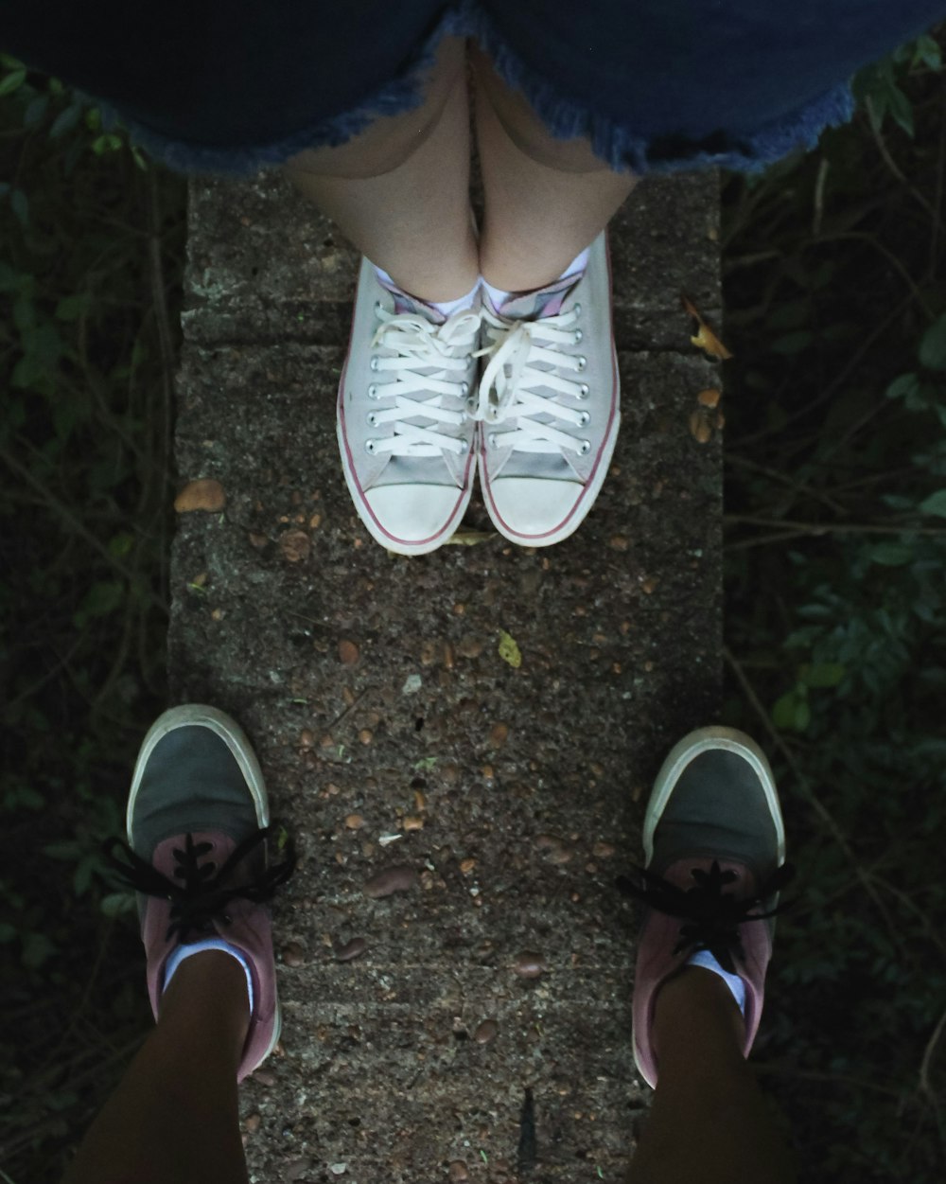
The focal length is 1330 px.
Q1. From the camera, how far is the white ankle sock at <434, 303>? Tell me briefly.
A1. 89.9 cm or so.

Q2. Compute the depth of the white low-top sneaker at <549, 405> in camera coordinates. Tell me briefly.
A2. Looks like 93.7 cm.

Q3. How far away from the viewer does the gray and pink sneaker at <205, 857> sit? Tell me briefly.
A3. About 98.0 cm from the camera.

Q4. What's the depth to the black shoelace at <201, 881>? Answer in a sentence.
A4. The camera is 95.2 cm from the black shoelace at <201, 881>.

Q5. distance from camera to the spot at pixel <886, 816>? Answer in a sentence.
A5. The camera is 114.3 cm from the spot at pixel <886, 816>.

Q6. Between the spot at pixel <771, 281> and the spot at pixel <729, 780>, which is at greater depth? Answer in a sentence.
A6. That's the spot at pixel <771, 281>.

